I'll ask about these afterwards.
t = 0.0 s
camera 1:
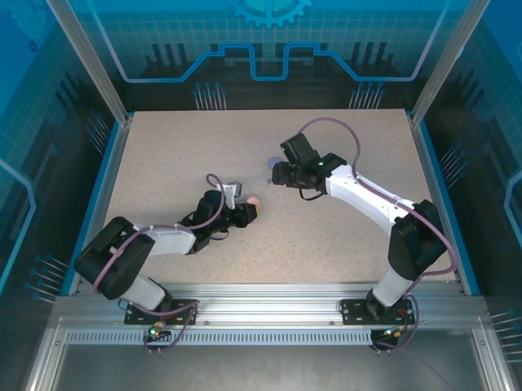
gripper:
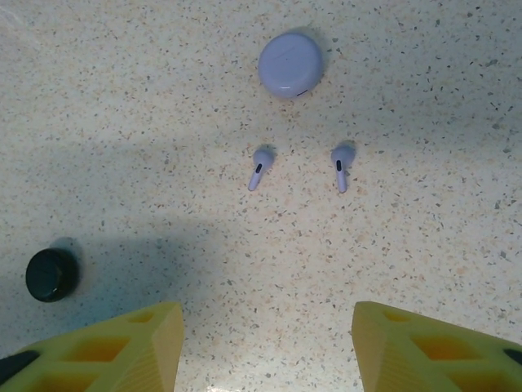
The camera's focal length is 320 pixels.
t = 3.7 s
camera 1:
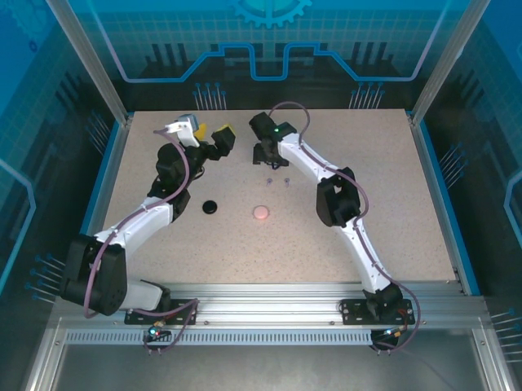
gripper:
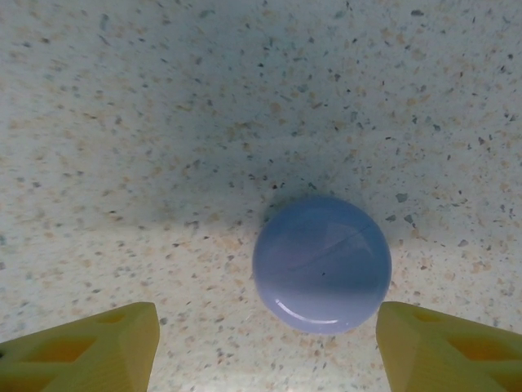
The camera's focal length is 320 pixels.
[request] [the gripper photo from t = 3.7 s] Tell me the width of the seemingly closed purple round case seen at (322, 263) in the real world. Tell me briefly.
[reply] About 0.048 metres across.
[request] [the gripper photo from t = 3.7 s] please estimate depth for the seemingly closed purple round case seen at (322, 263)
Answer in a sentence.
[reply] That's 0.108 metres.
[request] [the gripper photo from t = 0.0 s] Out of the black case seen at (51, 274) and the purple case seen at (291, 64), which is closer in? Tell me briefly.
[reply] The purple case, by the look of it.
